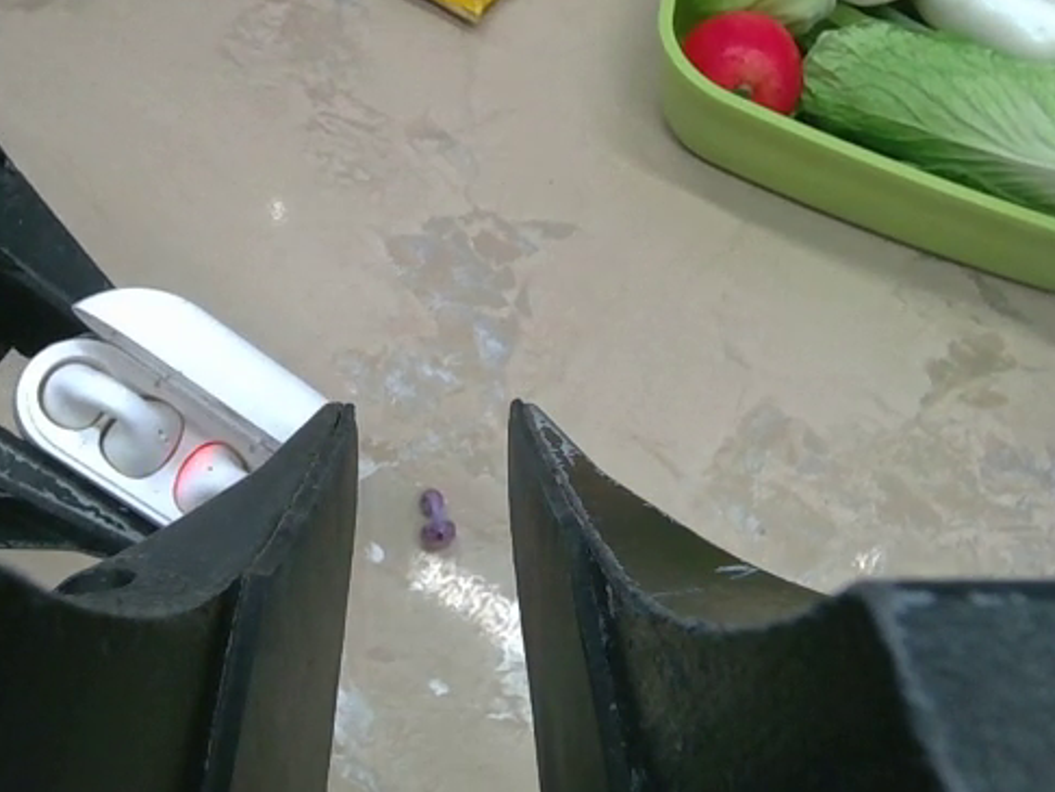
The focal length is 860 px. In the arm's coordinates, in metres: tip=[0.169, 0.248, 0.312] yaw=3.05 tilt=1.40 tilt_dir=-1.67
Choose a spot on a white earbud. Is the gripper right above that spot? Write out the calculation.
White earbud: at (81, 393)
Spot straight below the gripper: (412, 669)
Error right in the picture ≈ -0.066 m
Error up in the picture ≈ 0.010 m
Picture right, in the arm's axes = (cos(yaw), sin(yaw)) = (cos(3.05), sin(3.05)) = (-0.996, 0.091)
Picture up, in the arm's axes = (-sin(yaw), cos(yaw)) = (-0.091, -0.996)
Move = error right × picture right + error up × picture up = -0.066 × (-0.996, 0.091) + 0.010 × (-0.091, -0.996) = (0.065, -0.016) m
Target = tip + move = (0.169, 0.248) + (0.065, -0.016) = (0.234, 0.232) m
Distance to move = √(0.065² + (-0.016)²) = 0.067 m
Lined up (within 0.02 m)? 0.067 ≥ 0.02, so no
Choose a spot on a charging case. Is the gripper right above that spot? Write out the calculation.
Charging case: at (157, 343)
Spot straight below the gripper: (412, 669)
Error right in the picture ≈ -0.052 m
Error up in the picture ≈ 0.017 m
Picture right, in the arm's axes = (cos(yaw), sin(yaw)) = (cos(3.05), sin(3.05)) = (-0.996, 0.091)
Picture up, in the arm's axes = (-sin(yaw), cos(yaw)) = (-0.091, -0.996)
Move = error right × picture right + error up × picture up = -0.052 × (-0.996, 0.091) + 0.017 × (-0.091, -0.996) = (0.050, -0.022) m
Target = tip + move = (0.169, 0.248) + (0.050, -0.022) = (0.219, 0.226) m
Distance to move = √(0.050² + (-0.022)²) = 0.055 m
Lined up (within 0.02 m)? 0.055 ≥ 0.02, so no
